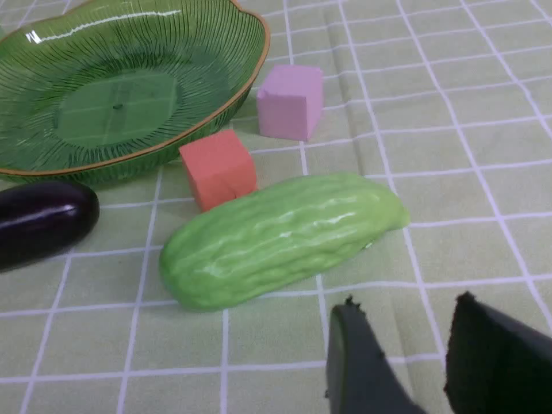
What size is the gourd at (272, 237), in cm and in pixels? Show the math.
Physical size ≈ 11.8 cm
Endpoints: (161, 280), (391, 192)
Size in pixels = √((391 − 161)² + (280 − 192)²) = 246 px
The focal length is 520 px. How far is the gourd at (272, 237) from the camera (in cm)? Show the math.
Depth = focal length × physical size ÷ size in pixels = 520 × 11.8 ÷ 246 = 24.9 cm
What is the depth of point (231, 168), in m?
0.289
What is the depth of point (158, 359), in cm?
25.2
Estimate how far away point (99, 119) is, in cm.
41.5
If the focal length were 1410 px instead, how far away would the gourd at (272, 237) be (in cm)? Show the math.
Depth = focal length × physical size ÷ size in pixels = 1410 × 11.8 ÷ 246 = 67.6 cm
